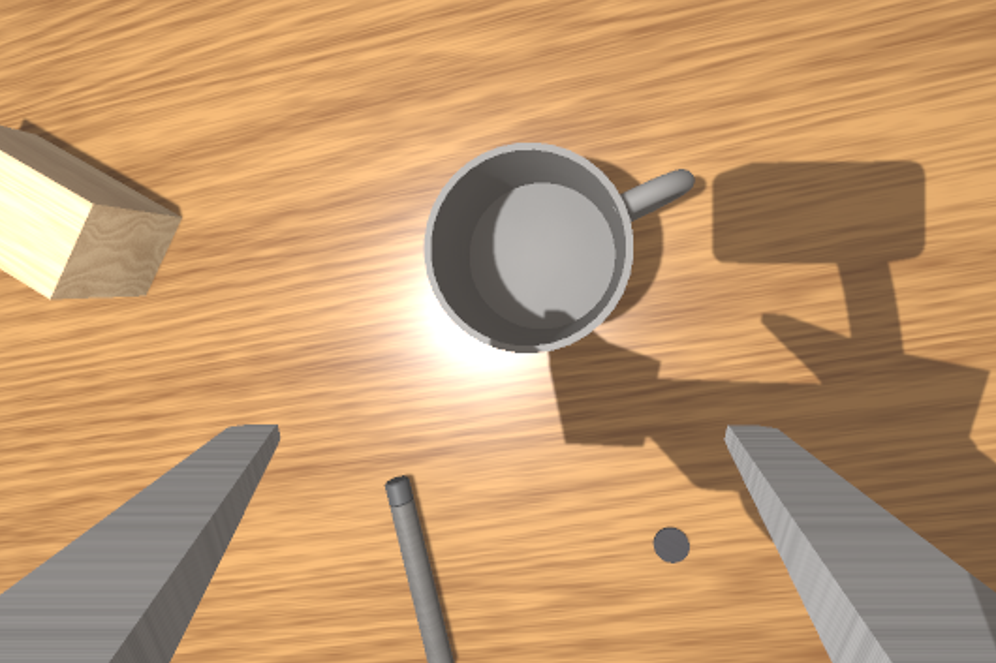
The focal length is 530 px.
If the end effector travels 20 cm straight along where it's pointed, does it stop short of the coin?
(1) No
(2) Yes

1

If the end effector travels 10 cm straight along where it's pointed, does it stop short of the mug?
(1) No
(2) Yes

2

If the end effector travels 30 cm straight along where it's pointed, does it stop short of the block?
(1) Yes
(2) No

2

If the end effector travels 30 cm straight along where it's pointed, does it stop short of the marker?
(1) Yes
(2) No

2

